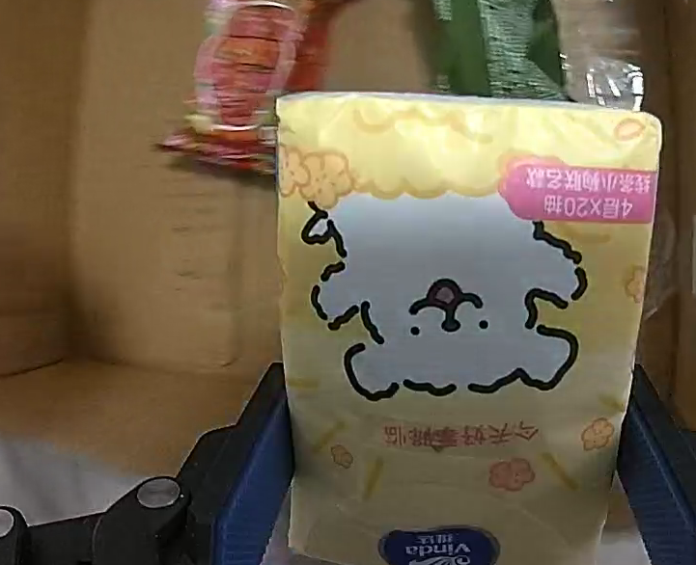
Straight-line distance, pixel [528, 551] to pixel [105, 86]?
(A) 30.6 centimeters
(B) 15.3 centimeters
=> A
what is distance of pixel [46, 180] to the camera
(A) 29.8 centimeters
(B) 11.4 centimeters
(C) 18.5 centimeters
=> A
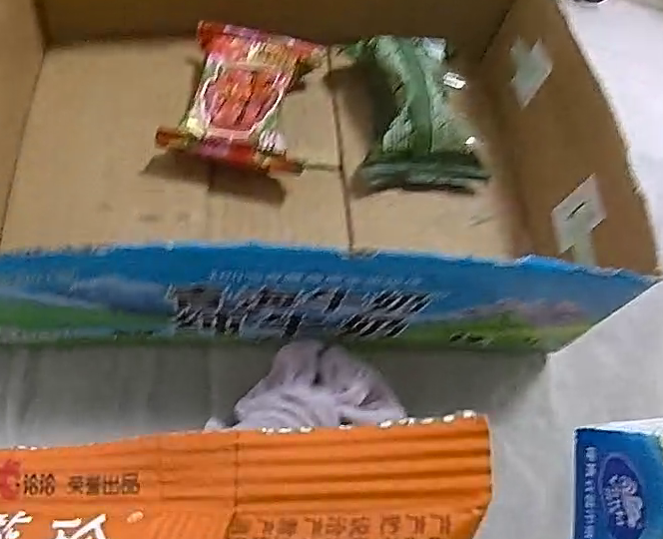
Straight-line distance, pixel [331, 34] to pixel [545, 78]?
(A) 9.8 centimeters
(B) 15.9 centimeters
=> B
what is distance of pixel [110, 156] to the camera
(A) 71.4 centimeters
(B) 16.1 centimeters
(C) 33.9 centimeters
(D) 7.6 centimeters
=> C
